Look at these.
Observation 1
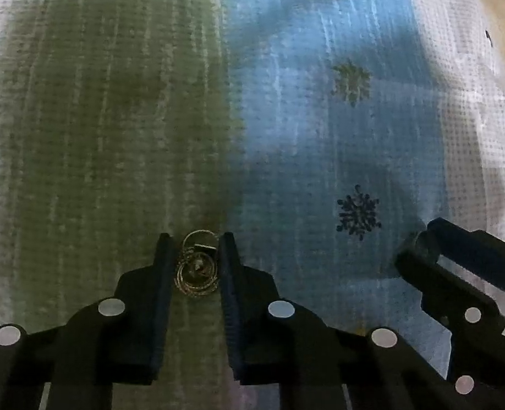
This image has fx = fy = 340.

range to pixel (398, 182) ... 14.7 cm
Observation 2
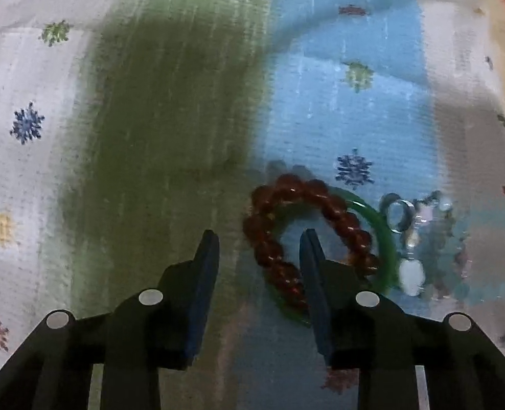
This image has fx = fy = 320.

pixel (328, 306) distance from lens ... 8.1 cm
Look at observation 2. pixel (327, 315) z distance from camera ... 7.9 cm
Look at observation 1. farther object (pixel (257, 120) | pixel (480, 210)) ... pixel (480, 210)
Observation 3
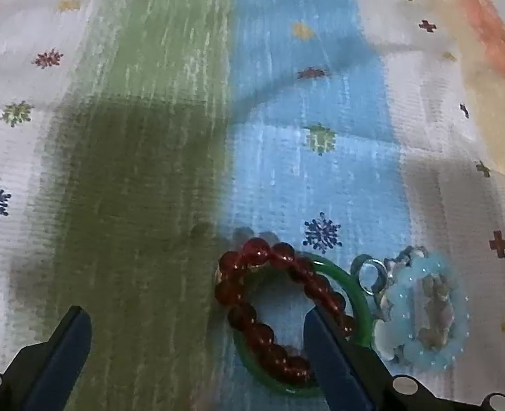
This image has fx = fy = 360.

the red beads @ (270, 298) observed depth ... 17.8 cm
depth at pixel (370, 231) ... 20.3 cm
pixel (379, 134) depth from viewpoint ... 23.2 cm
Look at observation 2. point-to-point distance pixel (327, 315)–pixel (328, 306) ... 0.3 cm
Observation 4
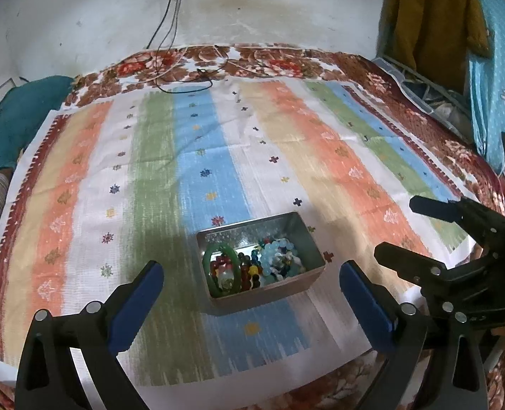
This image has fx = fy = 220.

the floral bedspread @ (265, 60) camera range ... 81.5 cm
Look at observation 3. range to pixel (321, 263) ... 19.1 cm
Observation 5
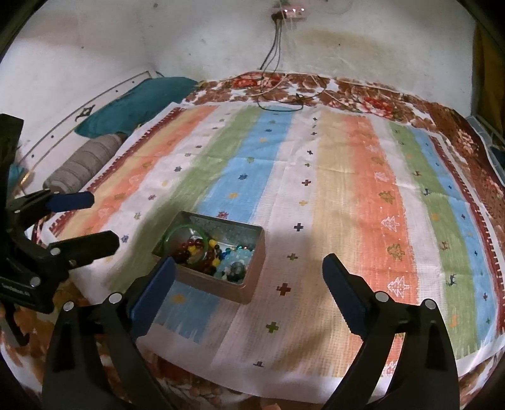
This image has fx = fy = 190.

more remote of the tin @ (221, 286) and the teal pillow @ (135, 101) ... the teal pillow
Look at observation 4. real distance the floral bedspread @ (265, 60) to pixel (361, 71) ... 53.9 cm
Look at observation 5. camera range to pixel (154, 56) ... 92.0 cm
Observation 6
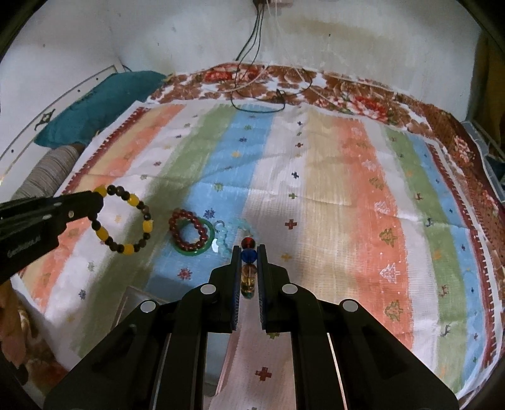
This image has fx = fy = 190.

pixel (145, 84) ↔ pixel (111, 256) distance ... 84.1 cm
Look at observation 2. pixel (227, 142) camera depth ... 15.7 cm
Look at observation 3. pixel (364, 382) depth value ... 7.9 cm
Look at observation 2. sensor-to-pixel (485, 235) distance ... 17.4 cm
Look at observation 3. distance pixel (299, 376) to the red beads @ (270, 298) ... 4.2 cm
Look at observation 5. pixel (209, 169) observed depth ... 47.0 cm
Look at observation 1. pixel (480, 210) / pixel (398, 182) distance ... 6.2 cm
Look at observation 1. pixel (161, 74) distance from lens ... 12.5 cm
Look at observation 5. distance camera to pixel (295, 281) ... 25.9 cm
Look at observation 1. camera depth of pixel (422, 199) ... 15.0 cm
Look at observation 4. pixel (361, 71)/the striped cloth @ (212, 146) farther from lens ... pixel (361, 71)
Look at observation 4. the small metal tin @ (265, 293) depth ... 23.1 cm
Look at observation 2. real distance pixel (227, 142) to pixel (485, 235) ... 18.3 cm
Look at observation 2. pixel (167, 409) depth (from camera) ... 12.8 cm
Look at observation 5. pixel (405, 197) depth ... 34.2 cm
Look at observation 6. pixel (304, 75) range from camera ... 67.0 cm
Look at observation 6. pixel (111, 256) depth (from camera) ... 27.1 cm
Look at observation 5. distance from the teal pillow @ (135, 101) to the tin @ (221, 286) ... 96.2 cm
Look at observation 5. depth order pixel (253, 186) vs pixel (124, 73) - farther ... pixel (124, 73)
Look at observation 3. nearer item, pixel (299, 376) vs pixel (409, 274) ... pixel (299, 376)
